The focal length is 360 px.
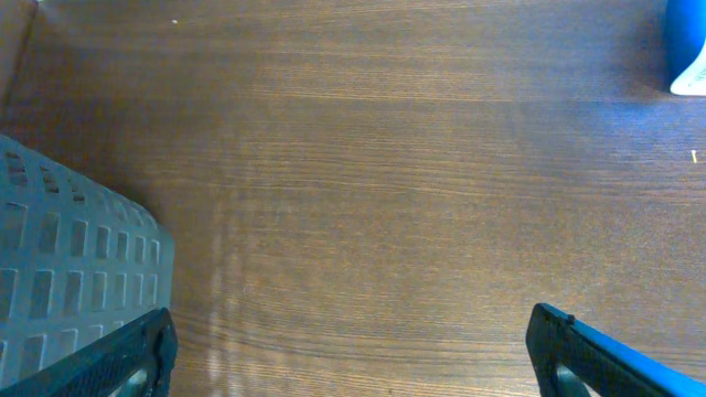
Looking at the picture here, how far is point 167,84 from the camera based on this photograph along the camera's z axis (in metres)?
0.441

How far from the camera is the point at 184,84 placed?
437mm

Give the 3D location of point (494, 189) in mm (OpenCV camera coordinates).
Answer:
(142, -11, 361)

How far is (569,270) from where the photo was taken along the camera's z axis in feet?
1.095

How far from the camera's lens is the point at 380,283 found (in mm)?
352

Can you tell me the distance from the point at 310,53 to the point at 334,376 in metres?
0.354

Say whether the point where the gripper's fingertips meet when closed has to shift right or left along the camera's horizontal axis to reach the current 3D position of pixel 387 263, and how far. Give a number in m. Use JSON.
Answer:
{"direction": "right", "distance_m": 0.034}

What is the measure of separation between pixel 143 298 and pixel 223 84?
0.256 metres

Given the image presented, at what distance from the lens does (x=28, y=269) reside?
0.197 meters

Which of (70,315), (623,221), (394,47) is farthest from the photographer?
(394,47)

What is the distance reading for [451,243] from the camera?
353 millimetres

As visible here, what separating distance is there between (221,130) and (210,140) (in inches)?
0.67

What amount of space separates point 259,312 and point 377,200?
16.5 centimetres

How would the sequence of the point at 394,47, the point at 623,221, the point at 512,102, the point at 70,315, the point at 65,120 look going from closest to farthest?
1. the point at 70,315
2. the point at 623,221
3. the point at 512,102
4. the point at 394,47
5. the point at 65,120

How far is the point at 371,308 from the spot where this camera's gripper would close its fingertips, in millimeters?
262

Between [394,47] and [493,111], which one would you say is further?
[394,47]

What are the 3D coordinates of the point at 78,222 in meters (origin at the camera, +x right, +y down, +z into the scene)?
(-0.185, 0.015, 0.238)

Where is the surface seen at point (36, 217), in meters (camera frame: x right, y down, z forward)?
(-0.183, 0.010, 0.205)

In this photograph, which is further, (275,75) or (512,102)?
(275,75)

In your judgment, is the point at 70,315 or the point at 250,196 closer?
the point at 70,315

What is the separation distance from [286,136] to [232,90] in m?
0.094

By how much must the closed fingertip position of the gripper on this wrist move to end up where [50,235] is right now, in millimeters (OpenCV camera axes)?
(-182, -12, 118)

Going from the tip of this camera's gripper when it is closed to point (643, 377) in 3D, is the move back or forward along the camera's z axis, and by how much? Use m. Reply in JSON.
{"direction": "back", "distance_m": 0.036}

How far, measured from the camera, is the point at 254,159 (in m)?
0.401

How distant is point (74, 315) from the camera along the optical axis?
0.753 feet

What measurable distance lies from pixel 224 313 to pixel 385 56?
1.087ft

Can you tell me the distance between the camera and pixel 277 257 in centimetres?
37.0
